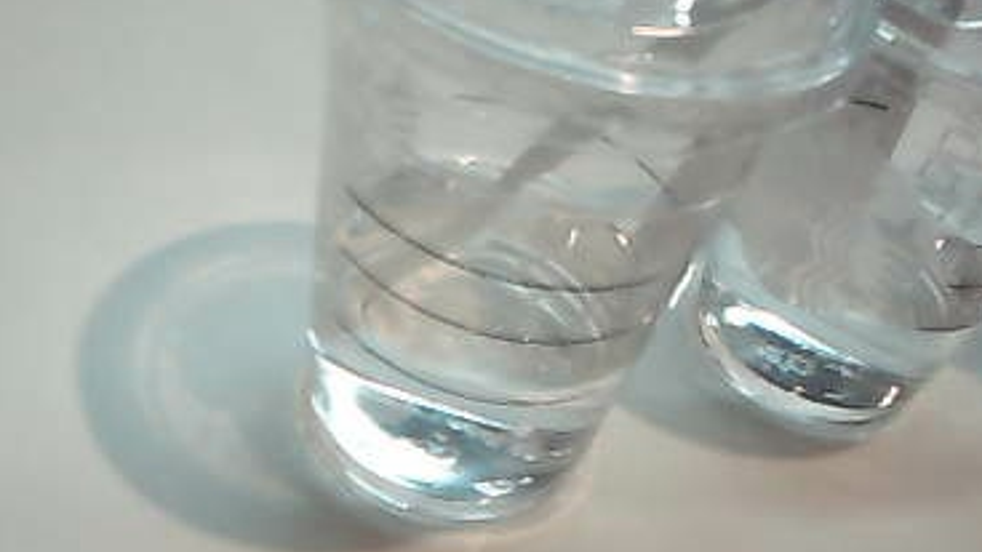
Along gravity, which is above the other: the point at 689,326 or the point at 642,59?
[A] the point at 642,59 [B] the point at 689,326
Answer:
[A]
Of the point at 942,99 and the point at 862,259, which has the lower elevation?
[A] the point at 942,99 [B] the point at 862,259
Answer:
[B]
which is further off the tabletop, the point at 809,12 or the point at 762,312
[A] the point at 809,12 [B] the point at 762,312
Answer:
[A]
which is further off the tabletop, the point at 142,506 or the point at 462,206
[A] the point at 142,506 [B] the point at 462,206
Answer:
[B]
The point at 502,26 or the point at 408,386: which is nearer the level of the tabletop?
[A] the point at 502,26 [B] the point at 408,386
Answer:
[B]
